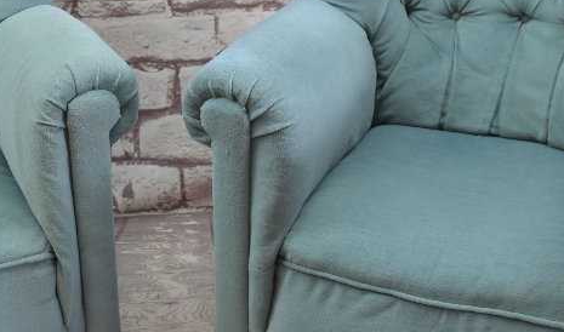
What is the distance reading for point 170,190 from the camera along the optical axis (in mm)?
2393

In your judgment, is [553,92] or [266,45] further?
[553,92]

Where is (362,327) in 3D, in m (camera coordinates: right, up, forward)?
(0.12, -0.24, 1.43)

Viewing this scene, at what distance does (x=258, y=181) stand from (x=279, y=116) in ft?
0.35

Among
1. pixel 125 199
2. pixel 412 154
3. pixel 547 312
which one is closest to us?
pixel 547 312

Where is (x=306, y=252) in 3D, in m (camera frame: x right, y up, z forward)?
(0.04, -0.13, 1.45)

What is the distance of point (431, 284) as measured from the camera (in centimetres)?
137

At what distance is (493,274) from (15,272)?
2.37ft

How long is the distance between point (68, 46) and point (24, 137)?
17 centimetres

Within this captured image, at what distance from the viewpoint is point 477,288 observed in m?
1.35

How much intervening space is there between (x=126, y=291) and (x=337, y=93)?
0.73 meters

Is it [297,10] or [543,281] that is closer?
[543,281]

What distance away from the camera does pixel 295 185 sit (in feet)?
4.77

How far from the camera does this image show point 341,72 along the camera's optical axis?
5.41 ft

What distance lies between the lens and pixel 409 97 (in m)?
1.87

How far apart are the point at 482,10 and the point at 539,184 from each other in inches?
17.3

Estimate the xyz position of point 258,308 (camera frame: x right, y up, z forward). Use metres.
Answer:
(-0.04, -0.23, 1.52)

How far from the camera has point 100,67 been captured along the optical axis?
56.1 inches

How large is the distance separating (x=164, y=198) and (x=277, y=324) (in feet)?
3.10

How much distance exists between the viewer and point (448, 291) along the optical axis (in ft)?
4.46

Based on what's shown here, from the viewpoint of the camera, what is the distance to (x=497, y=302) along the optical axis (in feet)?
4.39

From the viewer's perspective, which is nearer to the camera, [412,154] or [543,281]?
[543,281]

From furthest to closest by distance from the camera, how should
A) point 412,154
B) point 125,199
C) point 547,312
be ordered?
point 125,199 > point 412,154 > point 547,312
